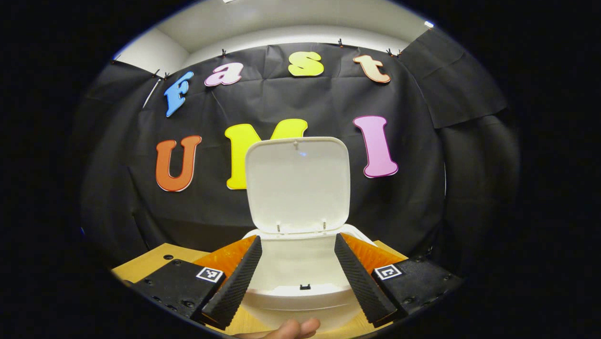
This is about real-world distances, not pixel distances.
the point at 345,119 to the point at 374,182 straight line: 0.33 m.
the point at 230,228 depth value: 0.50 m.
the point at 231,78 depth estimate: 0.60 m.
